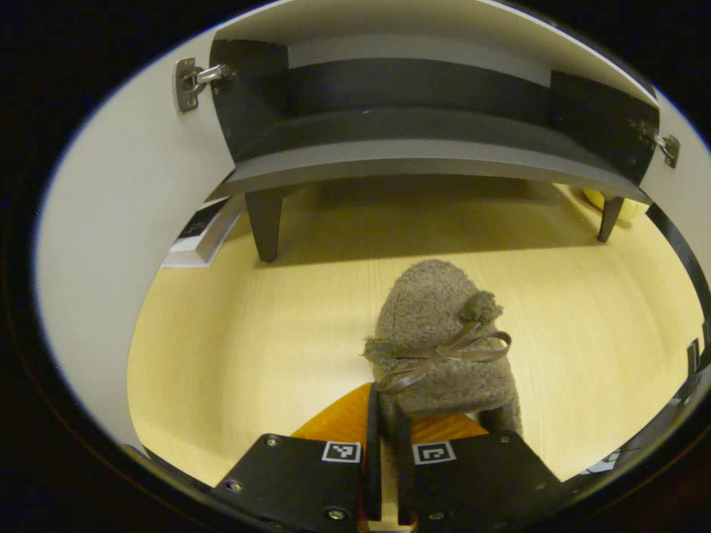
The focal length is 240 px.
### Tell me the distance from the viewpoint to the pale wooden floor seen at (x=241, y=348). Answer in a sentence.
Along the camera's viewing axis, the pale wooden floor seen at (x=241, y=348) is 0.186 meters out.

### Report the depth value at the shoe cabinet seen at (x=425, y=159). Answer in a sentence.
The range from the camera to the shoe cabinet seen at (x=425, y=159) is 0.139 meters.

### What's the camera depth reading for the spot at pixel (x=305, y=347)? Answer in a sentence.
The depth of the spot at pixel (x=305, y=347) is 0.181 meters.

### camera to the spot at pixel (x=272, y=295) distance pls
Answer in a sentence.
The image puts the spot at pixel (x=272, y=295) at a depth of 0.221 meters.

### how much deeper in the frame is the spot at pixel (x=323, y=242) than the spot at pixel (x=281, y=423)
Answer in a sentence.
Relative to the spot at pixel (x=281, y=423), the spot at pixel (x=323, y=242) is further back by 0.120 meters.

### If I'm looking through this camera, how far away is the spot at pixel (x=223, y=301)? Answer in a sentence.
The spot at pixel (x=223, y=301) appears at a camera distance of 0.224 meters.

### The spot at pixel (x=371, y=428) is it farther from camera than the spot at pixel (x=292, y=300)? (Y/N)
N.

